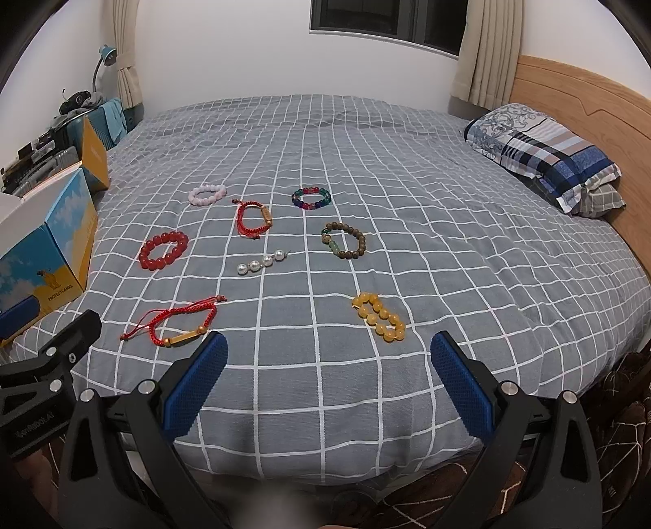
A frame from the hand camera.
Query: Estimate the distance from the camera to the spot at pixel x=163, y=169. I need it in millimeters. Format: JSON
Result: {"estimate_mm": 499}
Query: Between the spot at pixel x=359, y=463 and the spot at pixel x=432, y=267, how far is it in millimeters? Format: JSON
Result: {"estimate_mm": 233}
Query: depth from camera for the spot at pixel x=331, y=383
I need it in millimeters. Format: JSON
Result: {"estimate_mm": 179}
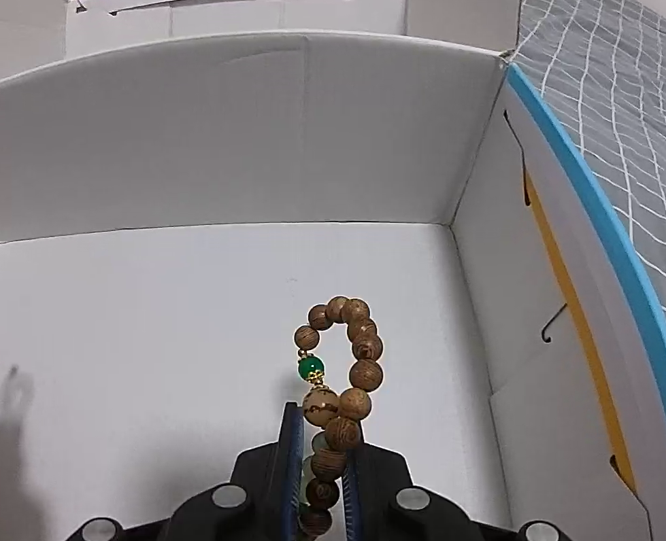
Query: Estimate the distance from the camera to the spot at pixel x=376, y=309. I need it in millimeters. Format: JSON
Result: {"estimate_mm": 219}
Query: Between the spot at pixel x=662, y=446 and the spot at pixel x=352, y=13, how far is it in millimeters? Format: JSON
Result: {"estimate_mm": 405}
Query: depth from camera for the spot at pixel x=79, y=32
I need it in millimeters. Format: JSON
Result: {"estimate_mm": 321}
